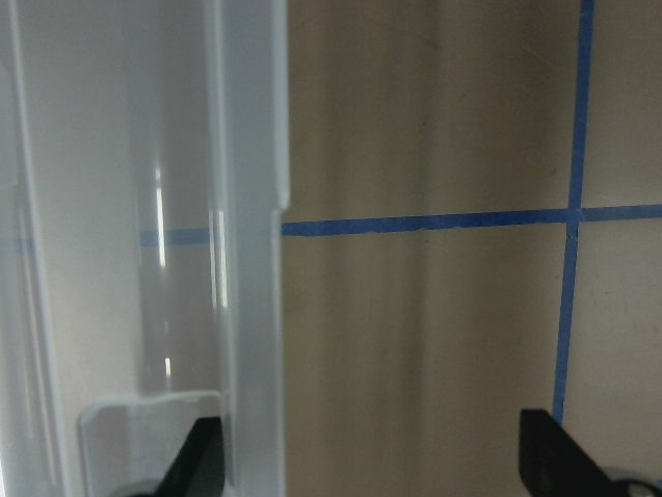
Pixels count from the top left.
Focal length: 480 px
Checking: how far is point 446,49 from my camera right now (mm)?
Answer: 309 millimetres
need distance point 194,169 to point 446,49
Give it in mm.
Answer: 177 millimetres
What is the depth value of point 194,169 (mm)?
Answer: 298 millimetres
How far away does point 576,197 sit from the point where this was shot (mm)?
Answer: 345 millimetres
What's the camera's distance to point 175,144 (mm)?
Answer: 293 millimetres
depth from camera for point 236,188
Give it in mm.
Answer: 304 millimetres
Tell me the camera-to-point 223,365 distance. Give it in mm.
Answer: 325 millimetres
